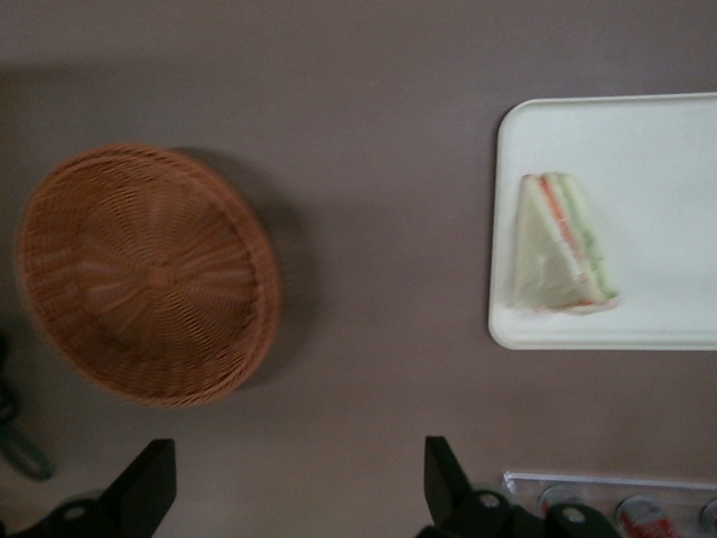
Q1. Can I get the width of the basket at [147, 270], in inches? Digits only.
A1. 11.3

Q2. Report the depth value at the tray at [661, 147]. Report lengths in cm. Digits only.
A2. 43.1

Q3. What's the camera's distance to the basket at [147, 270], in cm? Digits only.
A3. 49.5

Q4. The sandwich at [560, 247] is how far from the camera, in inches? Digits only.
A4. 17.3

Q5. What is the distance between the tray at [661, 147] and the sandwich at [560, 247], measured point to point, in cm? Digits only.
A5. 13.9

